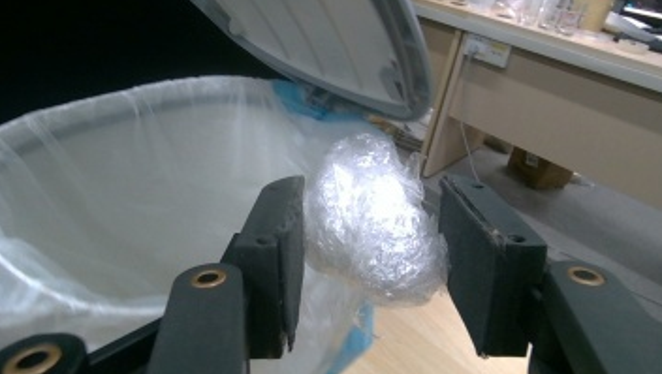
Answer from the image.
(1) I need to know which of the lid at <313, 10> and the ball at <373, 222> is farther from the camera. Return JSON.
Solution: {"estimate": "lid"}
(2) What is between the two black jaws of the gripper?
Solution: A wad of crumpled clear plastic
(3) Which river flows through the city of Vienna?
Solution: The Danube
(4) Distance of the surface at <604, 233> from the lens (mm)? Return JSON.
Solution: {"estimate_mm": 1625}
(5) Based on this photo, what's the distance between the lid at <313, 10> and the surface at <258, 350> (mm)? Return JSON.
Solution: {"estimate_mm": 175}
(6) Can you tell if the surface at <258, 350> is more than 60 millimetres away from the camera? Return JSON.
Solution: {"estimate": true}
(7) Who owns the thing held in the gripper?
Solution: The photo can't show who owns it, so I can't tell.
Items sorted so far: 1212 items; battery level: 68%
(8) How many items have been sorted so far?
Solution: 1212 items have been sorted so far.
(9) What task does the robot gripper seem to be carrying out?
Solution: It seems to be throwing away a piece of crumpled clear plastic.
